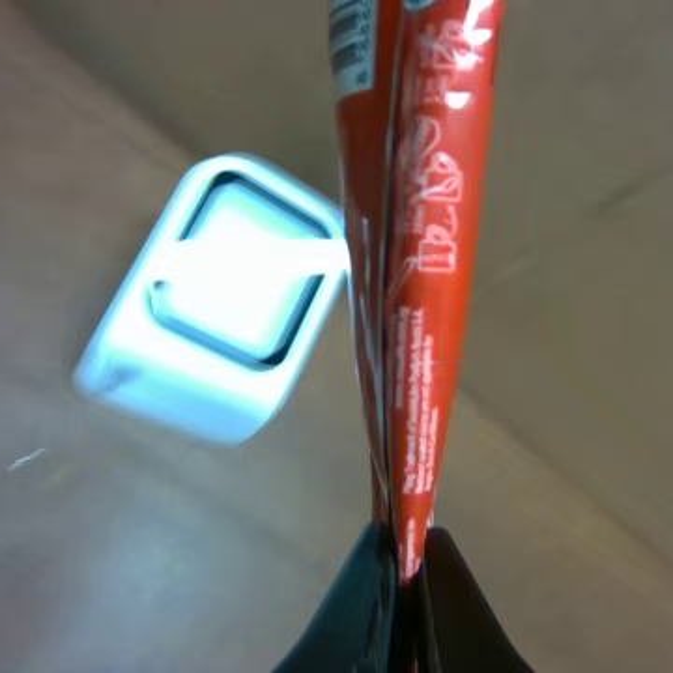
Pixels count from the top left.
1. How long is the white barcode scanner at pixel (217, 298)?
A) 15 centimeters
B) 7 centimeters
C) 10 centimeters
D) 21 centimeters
A) 15 centimeters
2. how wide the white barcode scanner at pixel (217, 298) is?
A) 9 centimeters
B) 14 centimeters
A) 9 centimeters
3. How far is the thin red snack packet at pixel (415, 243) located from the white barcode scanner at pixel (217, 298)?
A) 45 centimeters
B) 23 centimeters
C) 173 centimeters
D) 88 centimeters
B) 23 centimeters
